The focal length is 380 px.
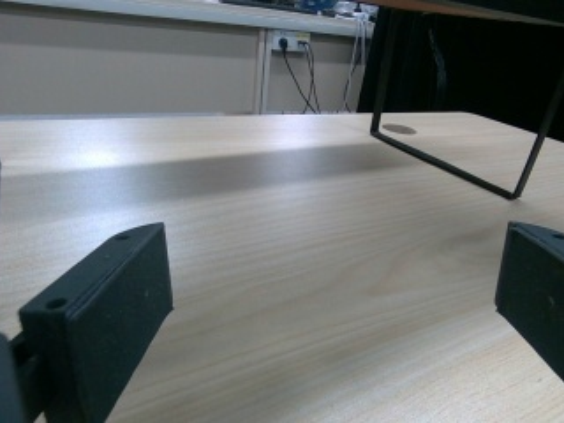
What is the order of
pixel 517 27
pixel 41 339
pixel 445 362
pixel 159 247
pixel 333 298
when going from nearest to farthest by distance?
pixel 41 339 → pixel 159 247 → pixel 445 362 → pixel 333 298 → pixel 517 27

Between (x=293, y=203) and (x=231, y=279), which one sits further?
(x=293, y=203)

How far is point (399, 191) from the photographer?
1.222 ft

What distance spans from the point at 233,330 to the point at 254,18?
140.4 centimetres

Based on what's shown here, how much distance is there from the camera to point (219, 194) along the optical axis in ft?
1.072

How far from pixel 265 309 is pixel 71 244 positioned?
13.3cm

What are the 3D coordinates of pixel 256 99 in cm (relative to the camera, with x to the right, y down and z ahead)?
(-9.9, -44.5, 153.1)

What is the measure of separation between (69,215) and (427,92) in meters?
1.365

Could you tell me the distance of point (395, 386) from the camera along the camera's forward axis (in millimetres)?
170

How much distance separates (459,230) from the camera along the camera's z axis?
31.1cm

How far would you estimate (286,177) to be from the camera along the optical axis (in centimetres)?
37.8

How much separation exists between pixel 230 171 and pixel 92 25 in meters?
1.127

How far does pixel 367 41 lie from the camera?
162.2 centimetres

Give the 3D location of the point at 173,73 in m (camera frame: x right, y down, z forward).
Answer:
(-0.379, -0.486, 1.365)

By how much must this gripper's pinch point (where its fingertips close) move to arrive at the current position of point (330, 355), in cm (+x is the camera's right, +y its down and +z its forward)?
(0.8, 6.2, 7.1)

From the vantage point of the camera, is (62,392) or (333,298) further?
(333,298)

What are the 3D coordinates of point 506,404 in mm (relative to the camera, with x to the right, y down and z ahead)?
(101, 87, 165)

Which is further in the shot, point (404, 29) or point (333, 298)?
point (404, 29)

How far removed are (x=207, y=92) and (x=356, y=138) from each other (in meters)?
1.051

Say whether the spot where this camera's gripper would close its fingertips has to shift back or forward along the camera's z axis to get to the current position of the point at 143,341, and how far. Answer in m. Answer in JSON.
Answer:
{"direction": "back", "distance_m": 0.028}

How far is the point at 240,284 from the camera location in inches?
8.88

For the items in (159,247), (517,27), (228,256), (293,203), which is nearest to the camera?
(159,247)

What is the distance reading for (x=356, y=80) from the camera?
1688 mm

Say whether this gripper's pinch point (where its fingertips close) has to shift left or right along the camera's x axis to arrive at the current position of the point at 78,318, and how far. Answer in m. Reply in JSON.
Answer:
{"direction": "left", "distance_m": 0.049}

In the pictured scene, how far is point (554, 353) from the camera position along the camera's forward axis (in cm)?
7.8

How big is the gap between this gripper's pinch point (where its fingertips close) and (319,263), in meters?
0.141

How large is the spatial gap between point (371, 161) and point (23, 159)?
0.346 metres
